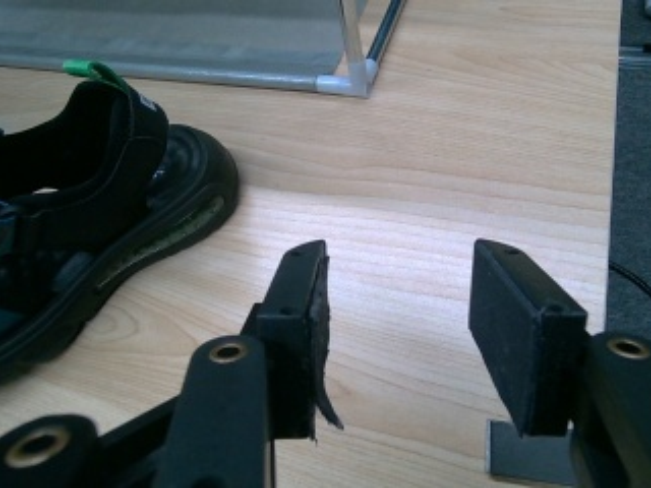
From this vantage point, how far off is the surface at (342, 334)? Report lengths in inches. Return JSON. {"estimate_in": 8.3}
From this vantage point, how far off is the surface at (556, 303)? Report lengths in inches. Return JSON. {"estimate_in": 2.7}
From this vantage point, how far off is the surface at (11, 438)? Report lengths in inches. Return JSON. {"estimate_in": 2.3}
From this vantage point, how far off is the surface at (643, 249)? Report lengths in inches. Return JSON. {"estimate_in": 33.7}
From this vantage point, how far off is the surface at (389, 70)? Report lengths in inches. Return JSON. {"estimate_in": 11.8}
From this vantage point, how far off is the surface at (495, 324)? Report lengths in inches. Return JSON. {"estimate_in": 3.4}
